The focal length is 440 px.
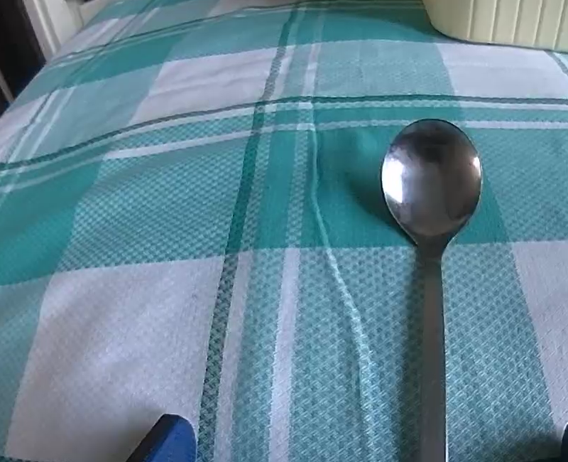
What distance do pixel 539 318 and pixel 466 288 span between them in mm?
25

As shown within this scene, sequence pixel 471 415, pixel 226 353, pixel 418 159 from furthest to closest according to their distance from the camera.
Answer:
pixel 418 159, pixel 226 353, pixel 471 415

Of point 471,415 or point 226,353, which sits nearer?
point 471,415

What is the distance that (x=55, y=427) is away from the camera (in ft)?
0.395

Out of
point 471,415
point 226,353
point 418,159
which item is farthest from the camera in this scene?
point 418,159

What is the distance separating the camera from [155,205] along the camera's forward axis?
0.182m

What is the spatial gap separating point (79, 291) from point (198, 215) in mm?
56

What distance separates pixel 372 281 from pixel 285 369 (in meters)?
0.040

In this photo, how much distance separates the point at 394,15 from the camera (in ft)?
0.956

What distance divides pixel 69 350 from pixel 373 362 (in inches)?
4.18

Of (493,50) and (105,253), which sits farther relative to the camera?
(493,50)

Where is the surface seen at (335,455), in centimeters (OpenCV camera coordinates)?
(1.2, 5.7, 10.1)

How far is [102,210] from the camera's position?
0.188 m

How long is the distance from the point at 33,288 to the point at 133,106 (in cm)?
12.9

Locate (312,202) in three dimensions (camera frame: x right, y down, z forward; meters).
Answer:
(0.011, -0.011, 0.165)

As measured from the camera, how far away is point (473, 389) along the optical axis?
0.106m

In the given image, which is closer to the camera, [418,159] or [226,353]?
[226,353]

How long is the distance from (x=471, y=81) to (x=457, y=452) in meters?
0.192

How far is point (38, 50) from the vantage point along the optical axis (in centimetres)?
62.6

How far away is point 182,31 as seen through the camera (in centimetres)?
33.2

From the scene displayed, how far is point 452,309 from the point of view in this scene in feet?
0.407

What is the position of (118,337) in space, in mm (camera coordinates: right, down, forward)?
(-58, 34, 140)

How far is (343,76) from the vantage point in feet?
0.756
